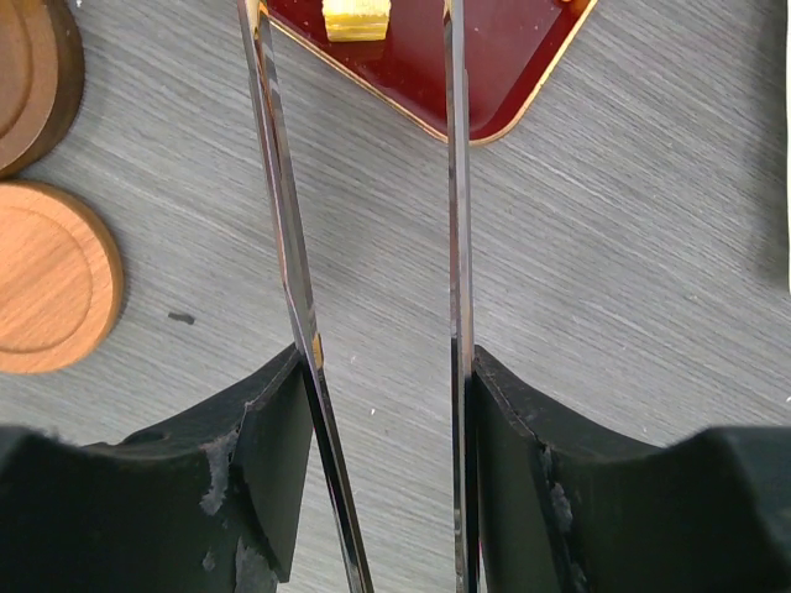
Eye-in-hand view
1. For alignment with the dark red tray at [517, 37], what lateral step should the arm take?
6.0 cm right or so.
2. In gripper-forward terms, how far away is the dark red tray from the tips?
16.5 cm along the approach axis.
